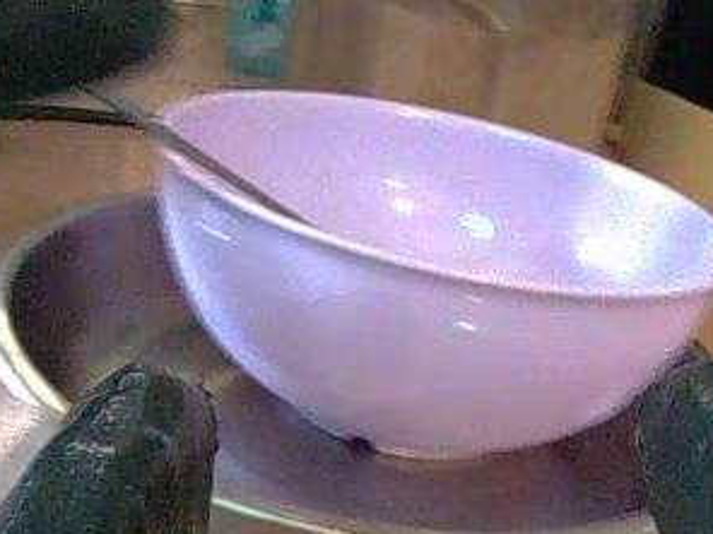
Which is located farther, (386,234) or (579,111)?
(579,111)

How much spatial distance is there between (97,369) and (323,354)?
66 mm

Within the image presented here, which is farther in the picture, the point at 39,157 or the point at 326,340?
the point at 39,157

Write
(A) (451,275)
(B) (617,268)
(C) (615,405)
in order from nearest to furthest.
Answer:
(A) (451,275), (C) (615,405), (B) (617,268)

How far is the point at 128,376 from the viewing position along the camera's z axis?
0.314 ft

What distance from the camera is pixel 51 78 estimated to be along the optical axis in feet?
0.540

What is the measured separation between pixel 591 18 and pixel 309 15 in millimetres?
119

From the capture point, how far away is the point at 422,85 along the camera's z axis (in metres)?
0.357

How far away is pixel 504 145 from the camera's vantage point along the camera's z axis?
304mm

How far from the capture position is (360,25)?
1.226 feet

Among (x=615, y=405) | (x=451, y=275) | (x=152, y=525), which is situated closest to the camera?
(x=152, y=525)

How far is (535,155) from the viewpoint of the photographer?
0.300 m

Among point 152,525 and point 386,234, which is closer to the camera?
point 152,525

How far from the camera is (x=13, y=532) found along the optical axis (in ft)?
0.214

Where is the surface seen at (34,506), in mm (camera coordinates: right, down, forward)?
(-23, 17, 68)

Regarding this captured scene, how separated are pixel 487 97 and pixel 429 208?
80 millimetres

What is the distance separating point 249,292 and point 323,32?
0.742ft

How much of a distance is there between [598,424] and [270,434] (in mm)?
83

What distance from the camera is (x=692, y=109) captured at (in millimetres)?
408

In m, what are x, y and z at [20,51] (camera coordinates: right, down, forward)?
(-0.055, -0.035, 0.159)

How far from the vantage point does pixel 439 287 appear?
179 millimetres

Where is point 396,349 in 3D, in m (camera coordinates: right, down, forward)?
(0.008, 0.017, 0.195)
